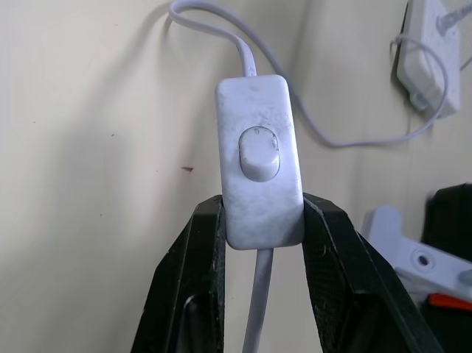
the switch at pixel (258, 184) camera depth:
8.5 centimetres
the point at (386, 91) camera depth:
31.6 centimetres
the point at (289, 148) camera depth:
8.7 centimetres
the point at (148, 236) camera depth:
15.5 centimetres
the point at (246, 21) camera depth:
21.7 centimetres
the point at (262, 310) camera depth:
9.2 centimetres
